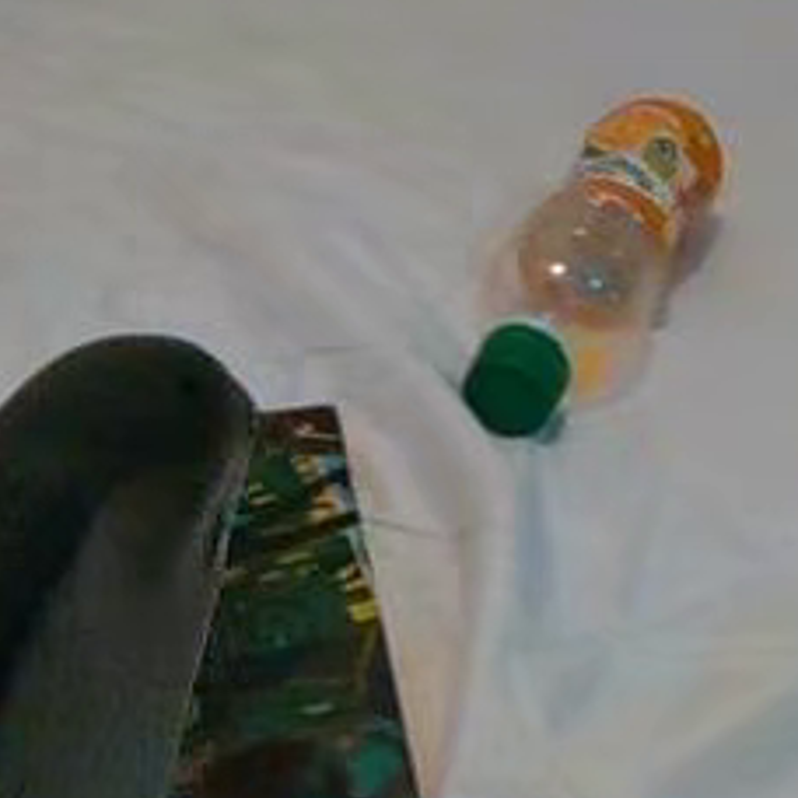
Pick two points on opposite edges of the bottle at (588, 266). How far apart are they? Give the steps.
Real span ≈ 5.8 cm
Edge pixels: (515, 235), (663, 299)
Span in pixels = sqrt((663 - 515)^2 + (299 - 235)^2) = 161 px
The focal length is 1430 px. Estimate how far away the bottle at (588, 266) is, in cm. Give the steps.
Distance = focal length * real span / span in pixels = 1430 * 5.8 / 161 = 51.5 cm
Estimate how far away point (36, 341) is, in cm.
46.5
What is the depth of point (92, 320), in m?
0.477
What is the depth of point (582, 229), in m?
0.499
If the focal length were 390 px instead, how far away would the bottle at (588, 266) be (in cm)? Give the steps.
Distance = focal length * real span / span in pixels = 390 * 5.8 / 161 = 14.0 cm
